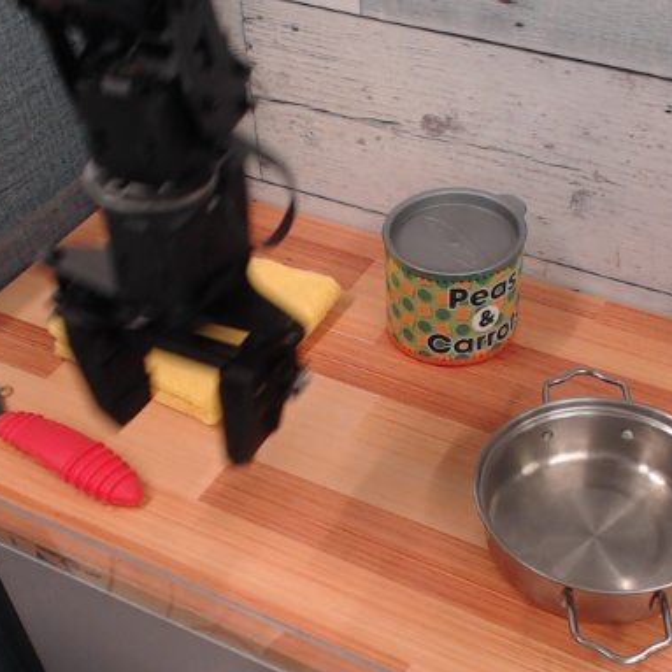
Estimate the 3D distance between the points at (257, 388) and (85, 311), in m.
0.071
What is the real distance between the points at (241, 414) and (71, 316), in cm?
7.1
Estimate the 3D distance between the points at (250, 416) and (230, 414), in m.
0.008
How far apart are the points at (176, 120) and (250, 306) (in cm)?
7.0
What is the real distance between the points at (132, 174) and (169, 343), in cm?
7.2
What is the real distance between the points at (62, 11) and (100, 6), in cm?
1.9
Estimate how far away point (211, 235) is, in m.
0.355
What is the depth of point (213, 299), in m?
0.363
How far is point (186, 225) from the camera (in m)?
0.339
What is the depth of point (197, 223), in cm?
34.4
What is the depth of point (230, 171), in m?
0.354
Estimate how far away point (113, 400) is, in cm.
40.8
